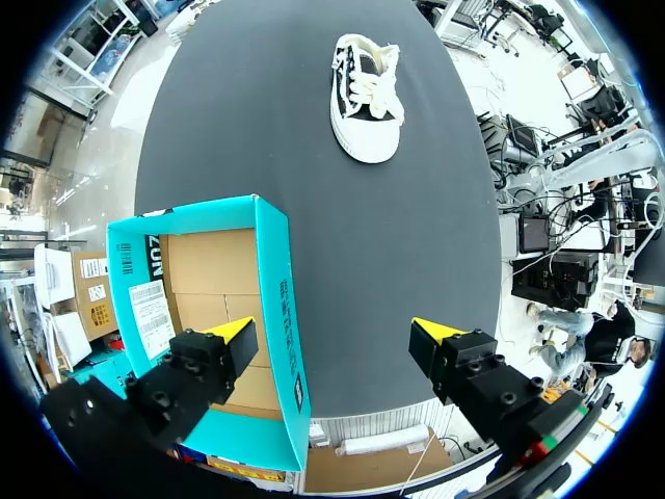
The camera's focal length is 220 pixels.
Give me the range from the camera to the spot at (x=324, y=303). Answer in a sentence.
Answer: The depth is 0.315 metres.
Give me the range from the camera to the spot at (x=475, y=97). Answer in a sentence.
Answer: The depth is 1.098 metres.
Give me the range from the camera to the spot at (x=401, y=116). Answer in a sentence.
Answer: The depth is 0.266 metres.
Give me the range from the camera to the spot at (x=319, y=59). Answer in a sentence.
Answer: The depth is 0.308 metres.
